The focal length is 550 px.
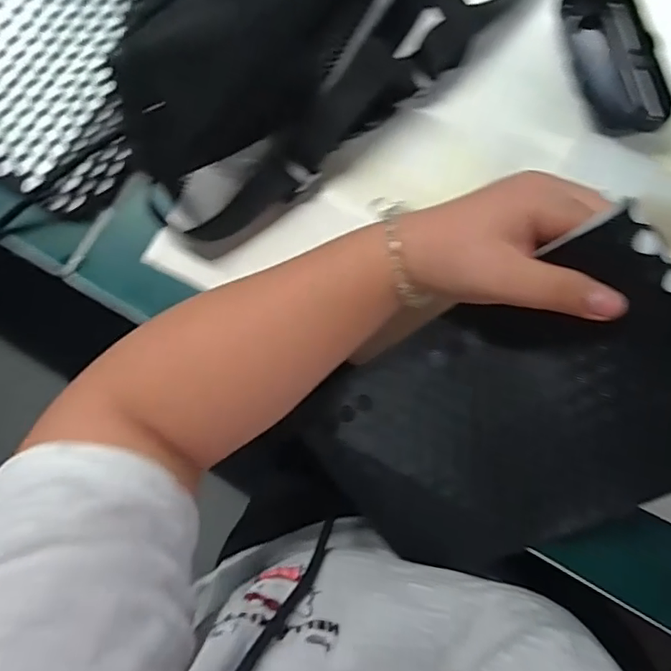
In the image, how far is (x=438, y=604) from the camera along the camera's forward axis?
0.297 m

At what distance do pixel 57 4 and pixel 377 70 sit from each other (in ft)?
0.783

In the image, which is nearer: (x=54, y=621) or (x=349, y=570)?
(x=54, y=621)

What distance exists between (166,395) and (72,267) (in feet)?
0.446

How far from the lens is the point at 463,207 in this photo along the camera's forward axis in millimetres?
254

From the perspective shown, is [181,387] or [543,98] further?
[543,98]

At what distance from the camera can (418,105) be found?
0.345m

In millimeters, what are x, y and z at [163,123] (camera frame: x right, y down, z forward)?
(-103, -132, 344)

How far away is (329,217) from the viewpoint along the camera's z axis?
1.129 feet

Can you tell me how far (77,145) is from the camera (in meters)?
0.369

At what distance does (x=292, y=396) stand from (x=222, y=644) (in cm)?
12.2

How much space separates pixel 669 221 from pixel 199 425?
0.928 ft

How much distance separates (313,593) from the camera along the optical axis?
11.29 inches

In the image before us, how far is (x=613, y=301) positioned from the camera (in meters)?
0.231

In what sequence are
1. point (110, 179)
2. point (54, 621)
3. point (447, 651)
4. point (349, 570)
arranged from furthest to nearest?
point (110, 179), point (349, 570), point (447, 651), point (54, 621)

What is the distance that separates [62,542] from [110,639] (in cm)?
4.3

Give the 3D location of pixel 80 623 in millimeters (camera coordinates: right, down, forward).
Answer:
(-88, 100, 212)

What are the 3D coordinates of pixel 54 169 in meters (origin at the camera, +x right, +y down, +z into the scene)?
(-0.177, -0.107, 0.368)

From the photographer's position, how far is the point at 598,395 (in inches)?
10.12

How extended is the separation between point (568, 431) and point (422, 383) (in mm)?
79

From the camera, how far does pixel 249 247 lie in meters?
0.355

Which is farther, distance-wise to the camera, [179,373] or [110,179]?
[110,179]

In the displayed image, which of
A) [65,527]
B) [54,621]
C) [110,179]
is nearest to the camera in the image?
[54,621]
